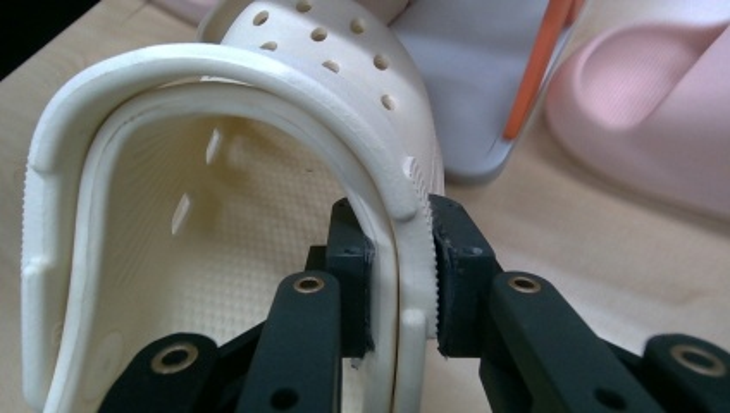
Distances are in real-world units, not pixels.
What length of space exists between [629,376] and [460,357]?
3.6 centimetres

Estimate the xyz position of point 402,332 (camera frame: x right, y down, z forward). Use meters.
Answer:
(0.008, 0.027, 0.081)

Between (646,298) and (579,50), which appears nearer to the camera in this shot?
(646,298)

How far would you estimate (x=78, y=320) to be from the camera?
0.092 meters

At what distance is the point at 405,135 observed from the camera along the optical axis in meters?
0.118

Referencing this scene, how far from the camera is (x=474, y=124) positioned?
0.226m

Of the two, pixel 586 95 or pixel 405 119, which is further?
pixel 586 95

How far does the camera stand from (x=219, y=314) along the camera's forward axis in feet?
0.560

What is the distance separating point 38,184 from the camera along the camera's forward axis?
82 mm

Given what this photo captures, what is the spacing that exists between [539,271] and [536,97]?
102mm

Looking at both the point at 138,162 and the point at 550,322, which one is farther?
the point at 138,162

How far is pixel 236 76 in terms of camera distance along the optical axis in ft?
0.238

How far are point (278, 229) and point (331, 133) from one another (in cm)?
11.9

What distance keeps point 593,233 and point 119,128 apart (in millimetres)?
205

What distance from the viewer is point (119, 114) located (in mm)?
81

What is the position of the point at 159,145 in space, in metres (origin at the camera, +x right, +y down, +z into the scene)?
(-0.056, -0.016, 0.101)

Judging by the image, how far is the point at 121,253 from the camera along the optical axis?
105mm

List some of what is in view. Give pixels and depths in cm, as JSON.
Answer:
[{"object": "pink slide", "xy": [653, 110], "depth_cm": 16.5}]
